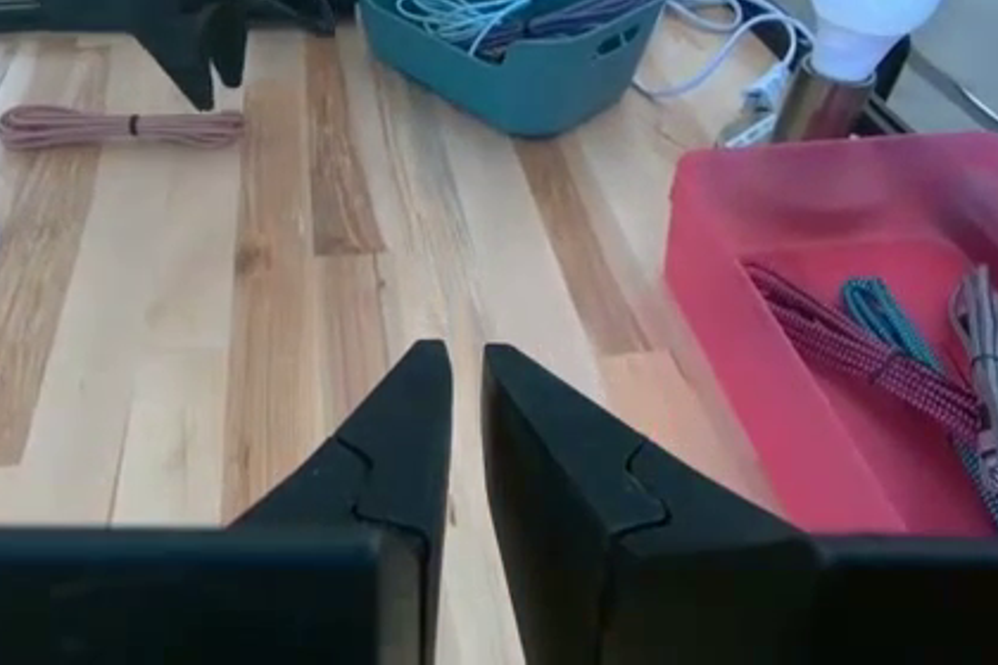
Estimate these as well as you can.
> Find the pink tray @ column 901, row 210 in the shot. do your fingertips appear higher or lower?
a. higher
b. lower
b
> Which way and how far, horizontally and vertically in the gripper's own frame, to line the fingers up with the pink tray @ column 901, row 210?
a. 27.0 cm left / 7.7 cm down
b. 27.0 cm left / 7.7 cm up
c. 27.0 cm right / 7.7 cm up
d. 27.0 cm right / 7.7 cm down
d
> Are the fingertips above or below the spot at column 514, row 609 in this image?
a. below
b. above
b
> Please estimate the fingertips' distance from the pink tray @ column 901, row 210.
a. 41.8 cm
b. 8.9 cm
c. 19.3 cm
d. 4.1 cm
a
